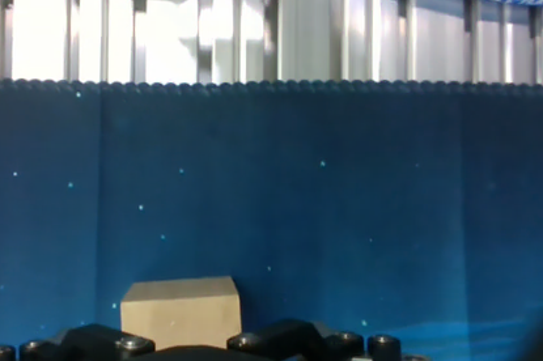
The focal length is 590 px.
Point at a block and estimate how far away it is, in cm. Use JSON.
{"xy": [178, 311], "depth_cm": 28.9}
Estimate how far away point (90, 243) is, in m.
0.348
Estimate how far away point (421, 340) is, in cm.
34.8
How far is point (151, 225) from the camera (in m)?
0.349
